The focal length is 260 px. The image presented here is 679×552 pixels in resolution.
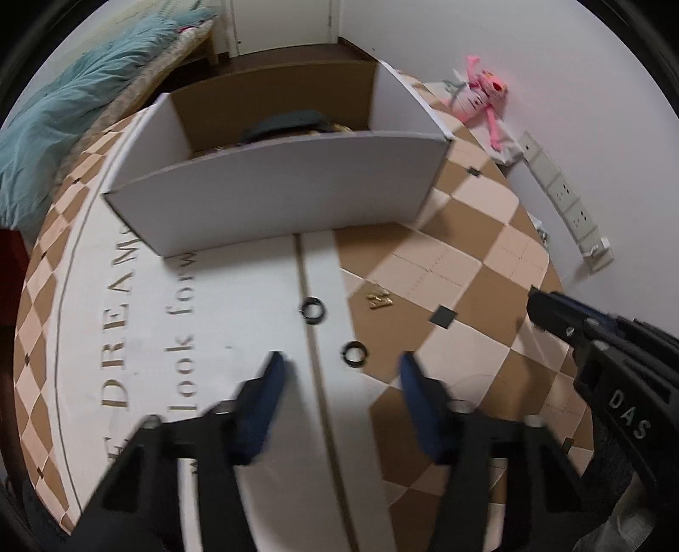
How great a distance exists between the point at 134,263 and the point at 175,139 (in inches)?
4.05

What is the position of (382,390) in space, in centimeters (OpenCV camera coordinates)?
(2.1, 5.2, 12.5)

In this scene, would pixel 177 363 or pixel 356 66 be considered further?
pixel 356 66

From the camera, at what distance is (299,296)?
143mm

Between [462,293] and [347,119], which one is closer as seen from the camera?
[462,293]

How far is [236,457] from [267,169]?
11.4 centimetres

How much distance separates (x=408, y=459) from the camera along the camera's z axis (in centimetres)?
11.1

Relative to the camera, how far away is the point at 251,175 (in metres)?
0.106

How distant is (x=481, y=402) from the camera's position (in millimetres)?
123

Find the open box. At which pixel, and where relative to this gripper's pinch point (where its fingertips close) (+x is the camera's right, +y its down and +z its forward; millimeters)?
(276,187), offset (-31, -84, -13)

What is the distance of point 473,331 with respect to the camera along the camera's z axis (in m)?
0.139

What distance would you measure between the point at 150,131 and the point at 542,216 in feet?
2.827

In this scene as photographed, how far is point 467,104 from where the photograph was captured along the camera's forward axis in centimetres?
57.7

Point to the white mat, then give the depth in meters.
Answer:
(238,323), 0.134 meters

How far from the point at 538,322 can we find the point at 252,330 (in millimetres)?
157

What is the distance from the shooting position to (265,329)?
13.4 cm

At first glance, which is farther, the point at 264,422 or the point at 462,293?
the point at 462,293

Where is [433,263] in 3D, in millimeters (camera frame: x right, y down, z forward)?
(58, -16, 155)

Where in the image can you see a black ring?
[353, 353]

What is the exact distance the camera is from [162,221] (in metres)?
0.115
